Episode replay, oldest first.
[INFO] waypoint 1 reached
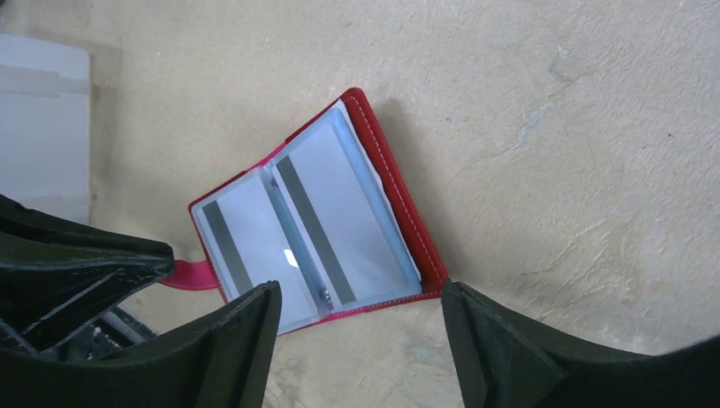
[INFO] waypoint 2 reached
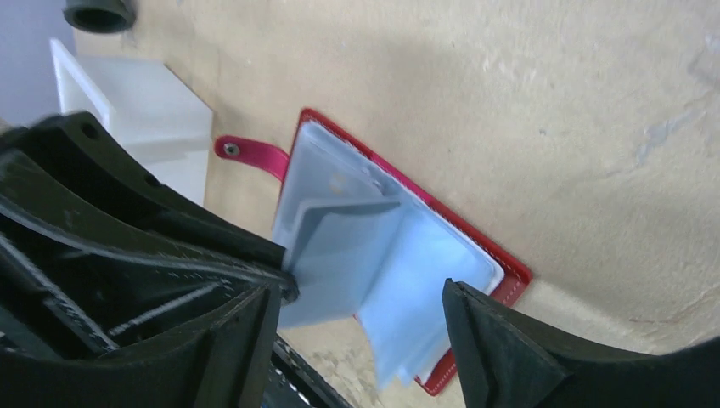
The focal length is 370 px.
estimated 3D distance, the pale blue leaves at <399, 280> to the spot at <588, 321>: 3.6 inches.
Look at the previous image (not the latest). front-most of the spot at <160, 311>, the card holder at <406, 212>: The card holder at <406, 212>.
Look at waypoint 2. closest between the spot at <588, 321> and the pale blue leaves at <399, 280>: The spot at <588, 321>.
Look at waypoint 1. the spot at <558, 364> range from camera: 2.4 inches.
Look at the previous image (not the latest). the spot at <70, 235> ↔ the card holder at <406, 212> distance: 7.1 inches.
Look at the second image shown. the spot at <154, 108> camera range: 11.0 inches.
